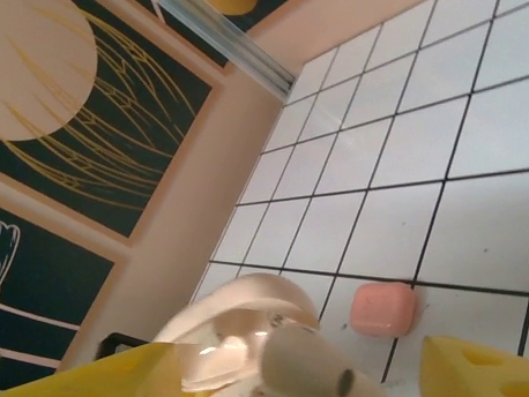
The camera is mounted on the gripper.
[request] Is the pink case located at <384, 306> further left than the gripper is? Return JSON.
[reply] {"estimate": false}
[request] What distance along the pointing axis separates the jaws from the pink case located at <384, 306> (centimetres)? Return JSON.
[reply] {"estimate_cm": 22.0}
